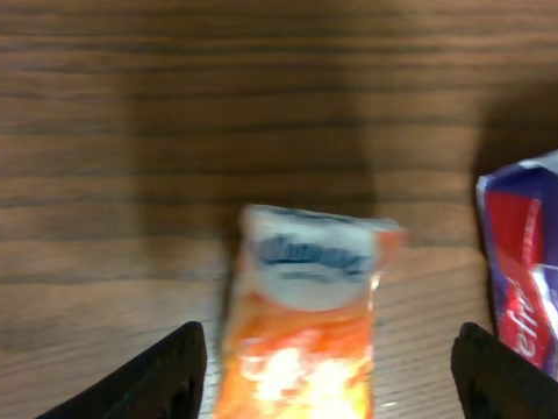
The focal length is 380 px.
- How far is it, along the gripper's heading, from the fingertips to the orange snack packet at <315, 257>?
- 0.021 m or so.
